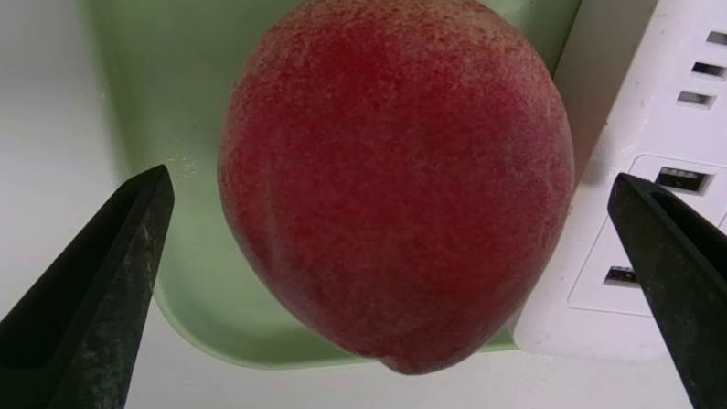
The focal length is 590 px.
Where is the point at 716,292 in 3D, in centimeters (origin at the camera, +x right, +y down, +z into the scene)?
(5.2, 1.3, 8.7)

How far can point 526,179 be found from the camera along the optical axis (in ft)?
0.319

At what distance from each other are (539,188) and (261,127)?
0.047 meters

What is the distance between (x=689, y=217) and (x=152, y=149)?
0.124m

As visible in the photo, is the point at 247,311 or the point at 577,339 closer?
the point at 577,339

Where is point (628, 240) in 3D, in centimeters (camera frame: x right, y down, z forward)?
(5.2, 0.7, 11.7)

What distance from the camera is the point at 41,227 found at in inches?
6.45

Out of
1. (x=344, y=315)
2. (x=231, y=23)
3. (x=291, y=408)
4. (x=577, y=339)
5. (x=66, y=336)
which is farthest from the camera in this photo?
(x=291, y=408)

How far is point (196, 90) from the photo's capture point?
0.482ft

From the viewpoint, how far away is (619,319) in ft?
0.519

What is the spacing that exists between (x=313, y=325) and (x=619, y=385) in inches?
6.40

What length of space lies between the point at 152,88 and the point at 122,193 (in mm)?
46

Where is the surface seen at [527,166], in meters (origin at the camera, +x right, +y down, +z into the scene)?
(0.027, -0.006, 0.097)

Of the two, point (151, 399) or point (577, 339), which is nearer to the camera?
point (577, 339)

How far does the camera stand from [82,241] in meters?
0.096

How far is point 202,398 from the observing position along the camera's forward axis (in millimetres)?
204

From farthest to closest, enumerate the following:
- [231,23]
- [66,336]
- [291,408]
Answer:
[291,408], [231,23], [66,336]

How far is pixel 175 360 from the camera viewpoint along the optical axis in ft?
0.636

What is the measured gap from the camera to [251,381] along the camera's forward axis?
0.663 ft

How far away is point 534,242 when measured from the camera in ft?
0.332

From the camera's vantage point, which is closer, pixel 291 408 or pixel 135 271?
pixel 135 271

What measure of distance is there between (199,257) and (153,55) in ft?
0.198

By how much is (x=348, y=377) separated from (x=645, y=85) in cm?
13.4
